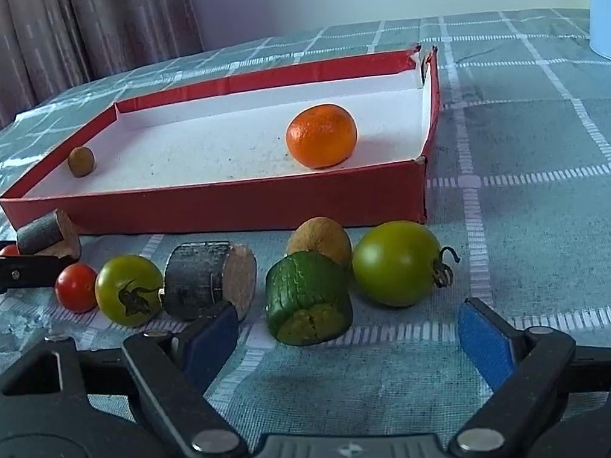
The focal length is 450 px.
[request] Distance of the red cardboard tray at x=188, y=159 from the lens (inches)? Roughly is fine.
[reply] Approx. 13in.
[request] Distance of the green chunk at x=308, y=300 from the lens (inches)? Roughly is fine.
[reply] Approx. 6in.
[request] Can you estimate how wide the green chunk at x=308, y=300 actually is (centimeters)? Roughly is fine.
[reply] Approx. 3cm.
